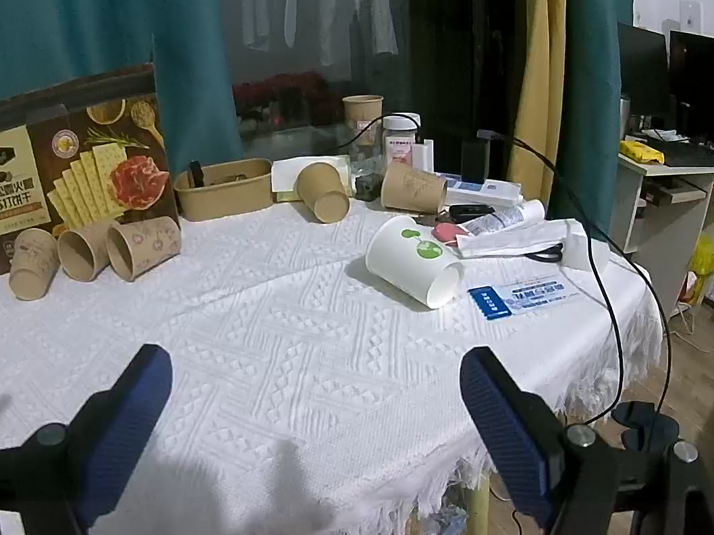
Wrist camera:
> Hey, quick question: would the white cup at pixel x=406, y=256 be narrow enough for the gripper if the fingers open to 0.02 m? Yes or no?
No
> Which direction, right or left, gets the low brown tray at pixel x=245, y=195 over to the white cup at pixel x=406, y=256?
right
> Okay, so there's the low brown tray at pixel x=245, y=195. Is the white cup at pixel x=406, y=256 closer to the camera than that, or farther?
closer
